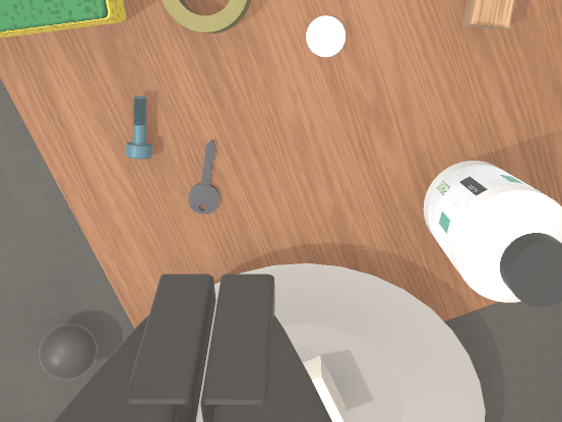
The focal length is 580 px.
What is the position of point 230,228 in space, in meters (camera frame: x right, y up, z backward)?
(-0.032, -0.011, -0.371)

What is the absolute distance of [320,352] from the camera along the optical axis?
1.267ft

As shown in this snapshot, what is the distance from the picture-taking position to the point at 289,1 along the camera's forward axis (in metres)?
0.334

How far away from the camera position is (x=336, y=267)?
1.143 feet

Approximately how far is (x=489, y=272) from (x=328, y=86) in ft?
0.480

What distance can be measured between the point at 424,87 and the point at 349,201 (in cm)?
8.2

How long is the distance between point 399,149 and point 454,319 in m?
0.122

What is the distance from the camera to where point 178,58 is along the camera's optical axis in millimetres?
345

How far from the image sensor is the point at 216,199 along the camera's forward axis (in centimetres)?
36.3

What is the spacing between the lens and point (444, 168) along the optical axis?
0.355 metres

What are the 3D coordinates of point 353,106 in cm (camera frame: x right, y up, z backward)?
(4.3, 6.3, -34.8)

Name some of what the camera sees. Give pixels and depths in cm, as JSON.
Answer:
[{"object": "bolt", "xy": [139, 132], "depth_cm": 34.6}, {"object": "bottle", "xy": [502, 235], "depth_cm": 26.1}, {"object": "key", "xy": [204, 188], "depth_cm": 36.2}, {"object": "coin", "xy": [325, 36], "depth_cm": 33.6}, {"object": "block", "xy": [490, 6], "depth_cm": 31.0}, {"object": "plate", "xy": [374, 368], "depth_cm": 38.7}]

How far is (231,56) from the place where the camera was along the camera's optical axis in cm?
34.4

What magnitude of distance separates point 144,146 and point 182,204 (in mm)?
45

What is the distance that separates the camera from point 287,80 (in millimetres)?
346
